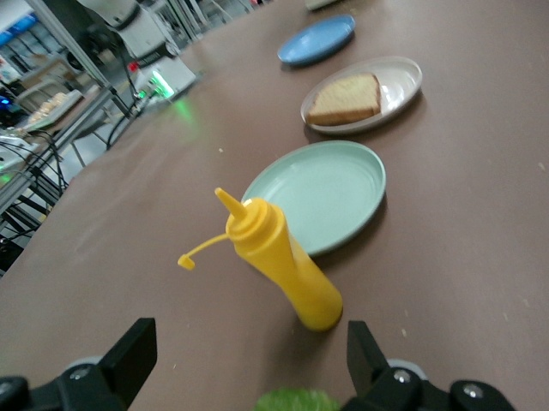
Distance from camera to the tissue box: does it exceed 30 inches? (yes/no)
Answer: No tissue box visible.
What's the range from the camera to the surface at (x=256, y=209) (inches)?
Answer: 9.0 inches.
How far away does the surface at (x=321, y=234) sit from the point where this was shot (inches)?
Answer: 15.3 inches.
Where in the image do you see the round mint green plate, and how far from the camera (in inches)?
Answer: (x=319, y=193), 17.5 inches
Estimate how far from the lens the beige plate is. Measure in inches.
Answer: 20.9 inches.
